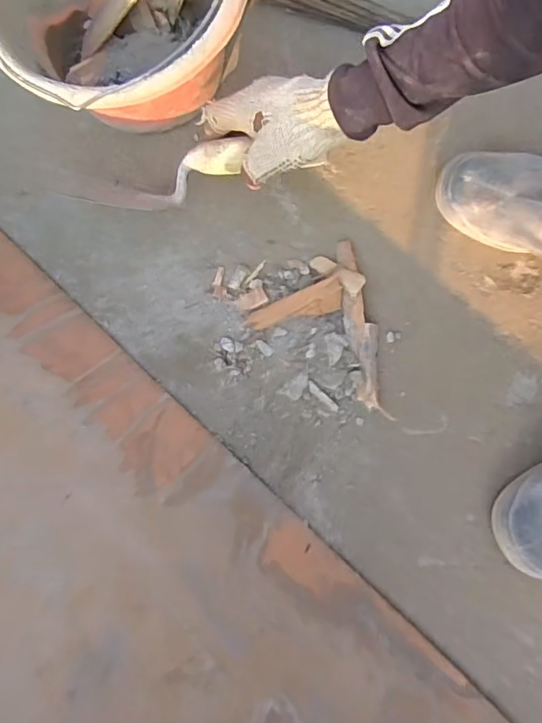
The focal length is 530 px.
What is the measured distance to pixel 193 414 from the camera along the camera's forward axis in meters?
0.521

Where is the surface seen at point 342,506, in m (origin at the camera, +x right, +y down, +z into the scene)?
(0.067, 0.129, 0.517)

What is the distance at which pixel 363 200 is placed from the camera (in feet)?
1.767

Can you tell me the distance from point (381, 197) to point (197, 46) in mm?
247

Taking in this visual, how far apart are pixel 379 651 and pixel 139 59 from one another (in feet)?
1.916

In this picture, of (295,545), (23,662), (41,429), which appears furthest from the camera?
(295,545)

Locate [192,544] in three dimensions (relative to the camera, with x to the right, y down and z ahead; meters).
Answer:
(-0.061, 0.137, 0.437)

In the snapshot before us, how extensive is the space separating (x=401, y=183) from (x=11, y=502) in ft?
1.496

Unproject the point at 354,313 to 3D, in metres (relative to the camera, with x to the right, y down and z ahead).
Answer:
(0.081, -0.050, 0.513)

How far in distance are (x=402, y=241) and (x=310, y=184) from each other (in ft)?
0.371

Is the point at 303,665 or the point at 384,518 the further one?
the point at 384,518

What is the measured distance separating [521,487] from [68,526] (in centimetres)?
38.1

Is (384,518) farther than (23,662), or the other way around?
(384,518)

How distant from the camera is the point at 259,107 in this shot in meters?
0.420

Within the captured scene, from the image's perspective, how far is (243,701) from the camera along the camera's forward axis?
1.280 ft

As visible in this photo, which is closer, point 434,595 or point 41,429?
point 41,429

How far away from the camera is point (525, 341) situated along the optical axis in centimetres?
53.3

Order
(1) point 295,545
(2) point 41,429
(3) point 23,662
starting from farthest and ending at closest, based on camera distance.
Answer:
(1) point 295,545, (2) point 41,429, (3) point 23,662

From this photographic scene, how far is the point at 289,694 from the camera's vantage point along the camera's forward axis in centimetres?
40.9

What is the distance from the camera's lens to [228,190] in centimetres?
53.7

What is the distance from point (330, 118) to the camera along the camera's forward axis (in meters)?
0.403

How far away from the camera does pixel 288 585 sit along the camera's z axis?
464 millimetres

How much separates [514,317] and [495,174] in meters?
0.145
